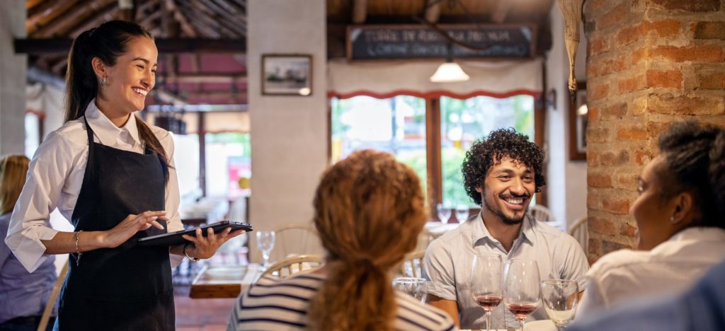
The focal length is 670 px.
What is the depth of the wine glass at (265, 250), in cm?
368.9
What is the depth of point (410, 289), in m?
1.80
